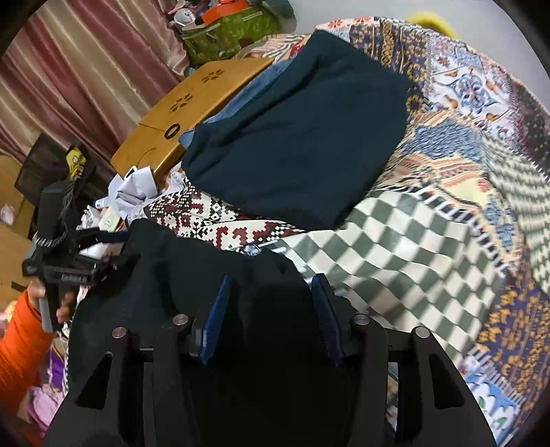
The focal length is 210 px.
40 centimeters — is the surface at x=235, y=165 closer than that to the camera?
yes
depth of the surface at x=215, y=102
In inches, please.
approx. 16.4 inches
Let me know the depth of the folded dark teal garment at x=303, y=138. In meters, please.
approx. 0.228 meters
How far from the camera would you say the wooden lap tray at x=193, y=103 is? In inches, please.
approx. 17.7 inches
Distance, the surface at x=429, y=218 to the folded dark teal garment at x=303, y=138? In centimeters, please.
approx. 16.5 centimeters
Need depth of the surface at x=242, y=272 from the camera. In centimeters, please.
approx. 14.2 centimeters
